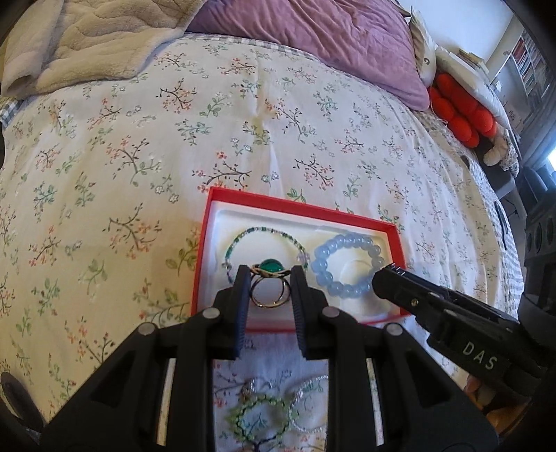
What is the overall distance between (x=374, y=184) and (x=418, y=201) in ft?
0.371

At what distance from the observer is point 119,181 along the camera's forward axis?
173mm

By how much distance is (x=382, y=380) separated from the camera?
5.2 centimetres

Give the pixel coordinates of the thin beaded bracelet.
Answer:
(243,239)

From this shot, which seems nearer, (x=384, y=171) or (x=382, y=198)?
(x=382, y=198)

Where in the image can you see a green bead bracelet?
[261, 417]

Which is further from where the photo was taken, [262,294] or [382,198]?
[382,198]

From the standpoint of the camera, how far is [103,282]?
13.3 cm

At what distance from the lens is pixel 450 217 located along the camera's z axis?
0.334m

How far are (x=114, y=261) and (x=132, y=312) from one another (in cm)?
4.5

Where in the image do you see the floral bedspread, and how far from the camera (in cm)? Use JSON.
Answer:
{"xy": [104, 156], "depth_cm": 18.2}

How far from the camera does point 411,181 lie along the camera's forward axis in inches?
12.67

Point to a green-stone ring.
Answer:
(270, 284)

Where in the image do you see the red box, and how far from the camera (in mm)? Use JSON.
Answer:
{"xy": [298, 207], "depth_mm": 163}

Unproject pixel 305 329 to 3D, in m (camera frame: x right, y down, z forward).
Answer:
(0.014, 0.041, 0.072)

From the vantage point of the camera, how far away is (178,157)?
203mm

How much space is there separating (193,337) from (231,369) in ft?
0.345

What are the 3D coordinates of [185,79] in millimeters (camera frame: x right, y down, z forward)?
(-117, -197, 237)

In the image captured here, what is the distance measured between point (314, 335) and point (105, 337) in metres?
0.163

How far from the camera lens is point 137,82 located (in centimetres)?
21.8

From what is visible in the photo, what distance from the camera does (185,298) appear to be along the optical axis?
0.496 ft

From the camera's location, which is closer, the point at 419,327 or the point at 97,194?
the point at 97,194
